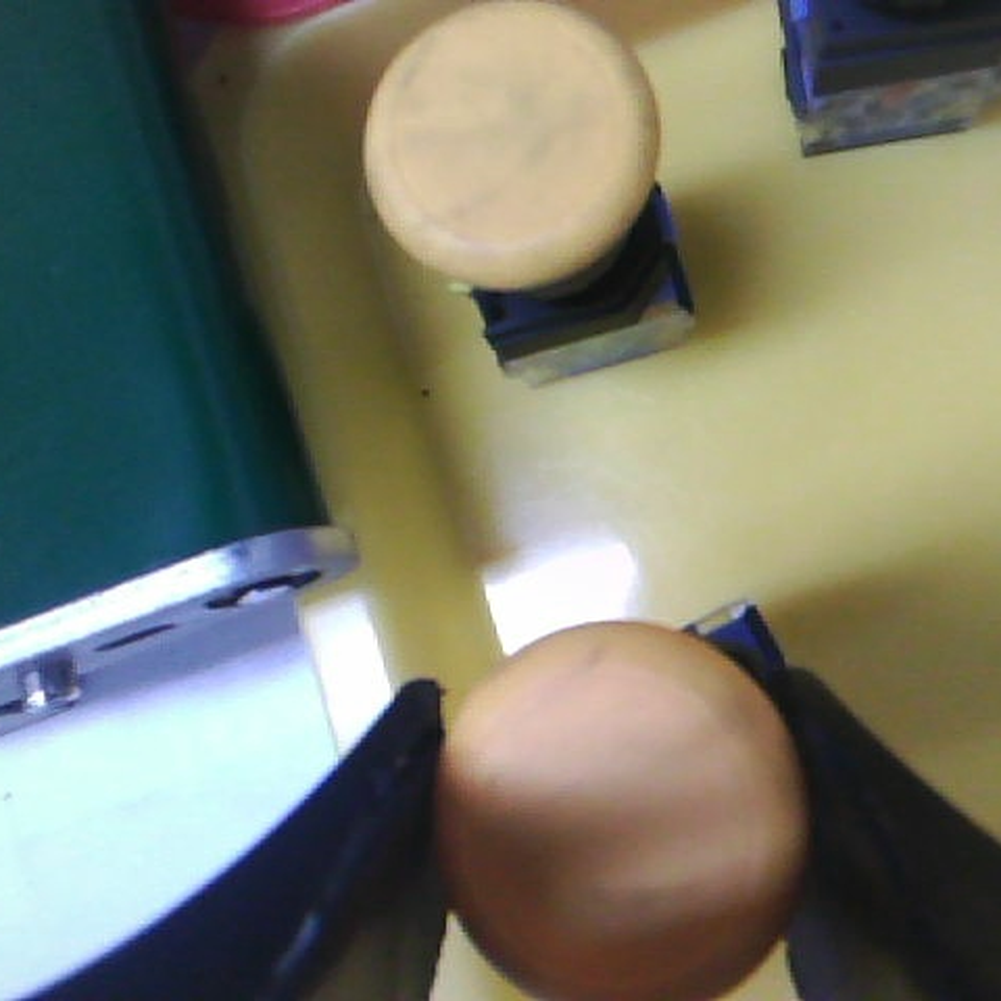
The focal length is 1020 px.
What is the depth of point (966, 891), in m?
0.072
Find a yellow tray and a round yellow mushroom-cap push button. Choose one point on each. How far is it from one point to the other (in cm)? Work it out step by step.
Yellow tray: at (960, 426), depth ≈ 19.2 cm
Round yellow mushroom-cap push button: at (514, 130), depth ≈ 12.9 cm
Difference across the image ≈ 8.5 cm
Depth difference = 19.2 - 12.9 = 6.3 cm
Total distance = √(difference across the image² + depth difference²) = √(8.5² + 6.3²) = 10.6 cm
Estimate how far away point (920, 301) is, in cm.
19.7
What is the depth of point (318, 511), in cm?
14.3
